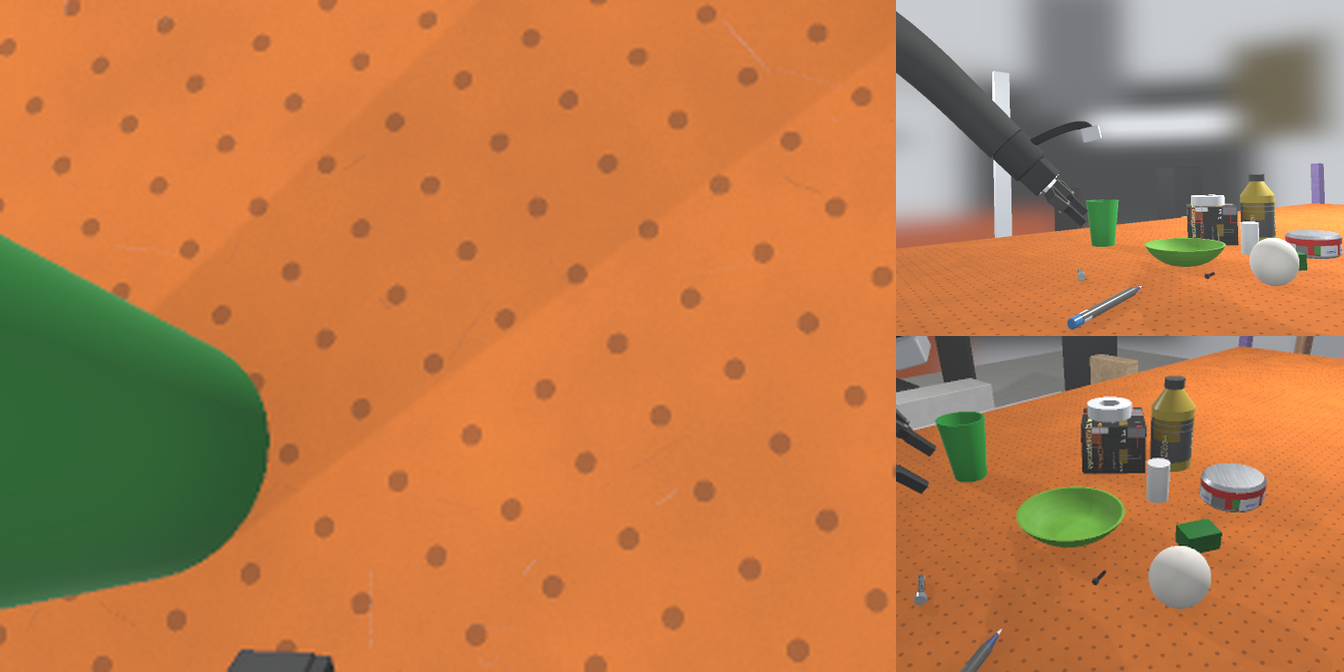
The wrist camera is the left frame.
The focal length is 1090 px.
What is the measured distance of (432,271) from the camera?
0.220 meters

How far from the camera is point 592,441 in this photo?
200 millimetres

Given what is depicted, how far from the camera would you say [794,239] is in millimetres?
193

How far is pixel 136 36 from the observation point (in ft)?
0.843

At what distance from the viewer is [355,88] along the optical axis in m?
0.235
